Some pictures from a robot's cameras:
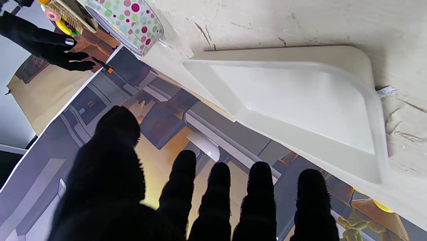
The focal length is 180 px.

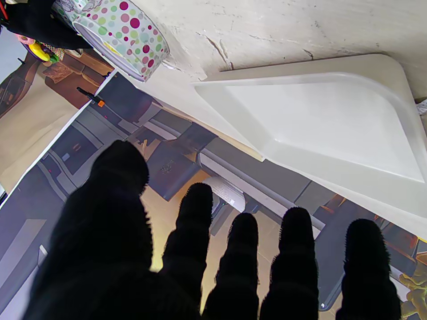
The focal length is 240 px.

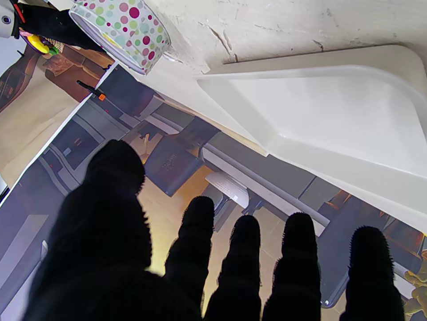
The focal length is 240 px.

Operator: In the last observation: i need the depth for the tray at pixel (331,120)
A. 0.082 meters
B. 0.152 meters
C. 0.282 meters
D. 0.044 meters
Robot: C
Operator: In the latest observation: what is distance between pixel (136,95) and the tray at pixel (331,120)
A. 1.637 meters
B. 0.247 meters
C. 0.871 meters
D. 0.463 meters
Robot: C
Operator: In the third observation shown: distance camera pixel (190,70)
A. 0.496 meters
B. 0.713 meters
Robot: A
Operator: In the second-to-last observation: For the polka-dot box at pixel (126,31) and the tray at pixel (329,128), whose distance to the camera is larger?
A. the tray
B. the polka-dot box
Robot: B
